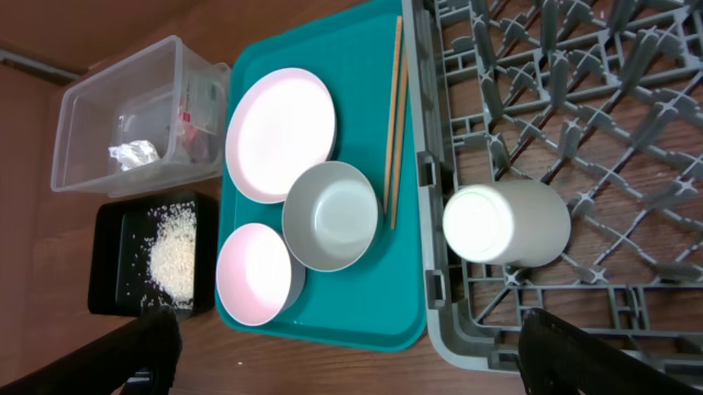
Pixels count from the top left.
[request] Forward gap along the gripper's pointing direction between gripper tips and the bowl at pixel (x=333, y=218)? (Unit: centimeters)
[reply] Around 31 centimeters
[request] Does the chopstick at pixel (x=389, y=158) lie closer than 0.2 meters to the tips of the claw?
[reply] No
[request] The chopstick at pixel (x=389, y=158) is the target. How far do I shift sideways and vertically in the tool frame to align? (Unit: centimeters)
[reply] Right 4 centimeters, then down 6 centimeters
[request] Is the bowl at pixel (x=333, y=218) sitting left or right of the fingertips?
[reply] Left
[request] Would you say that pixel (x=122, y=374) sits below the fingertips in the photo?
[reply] Yes
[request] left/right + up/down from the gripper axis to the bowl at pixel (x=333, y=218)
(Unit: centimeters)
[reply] Left 2 centimeters, then down 13 centimeters
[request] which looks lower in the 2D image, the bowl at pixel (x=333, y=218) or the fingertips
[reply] The fingertips
